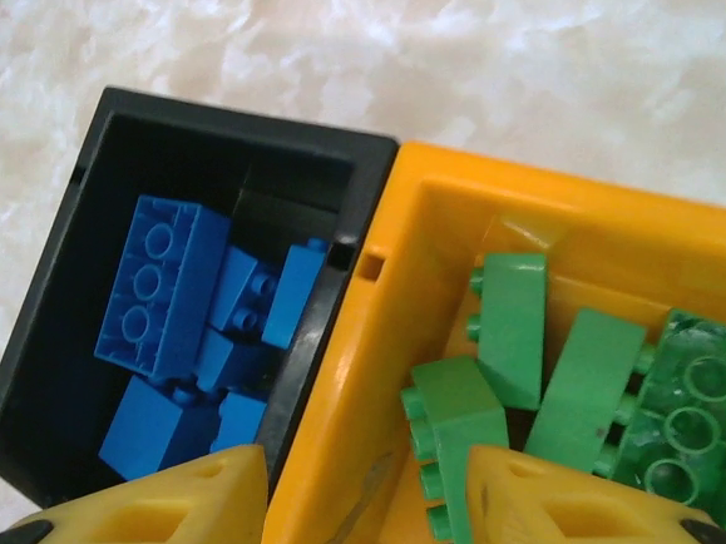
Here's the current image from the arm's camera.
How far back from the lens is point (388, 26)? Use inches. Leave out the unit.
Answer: 9.2
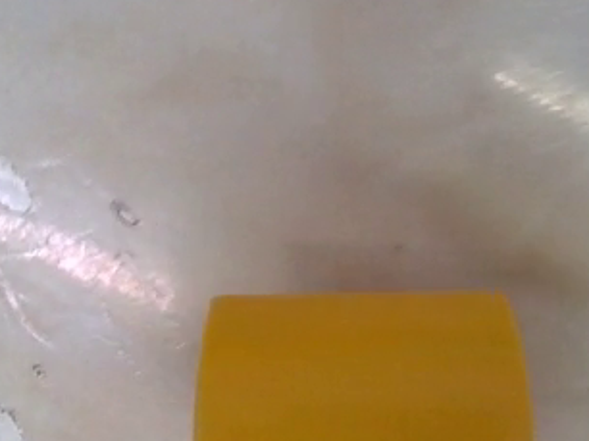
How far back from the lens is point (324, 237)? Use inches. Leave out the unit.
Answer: 4.1
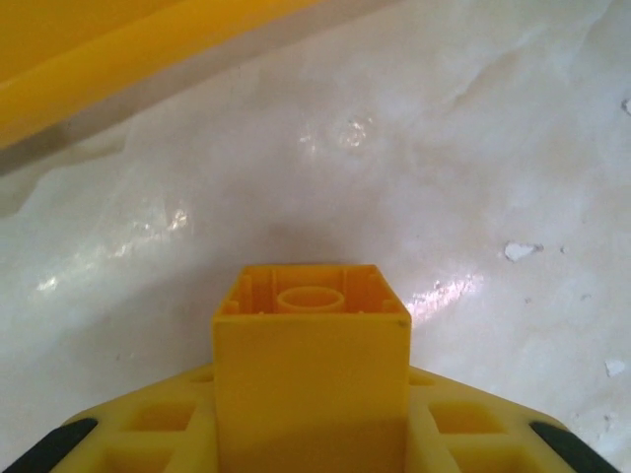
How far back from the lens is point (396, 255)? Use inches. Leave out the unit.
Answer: 4.0
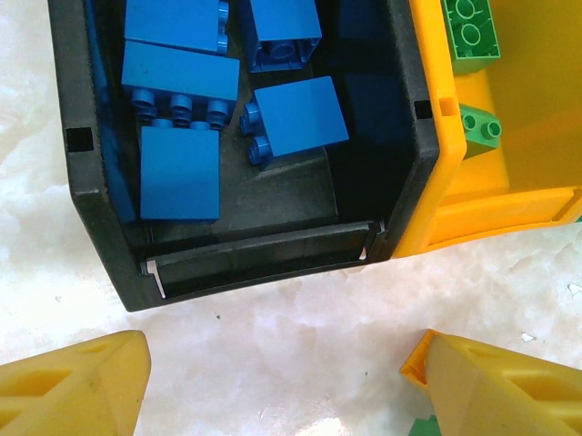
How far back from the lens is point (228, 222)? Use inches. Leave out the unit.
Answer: 7.2
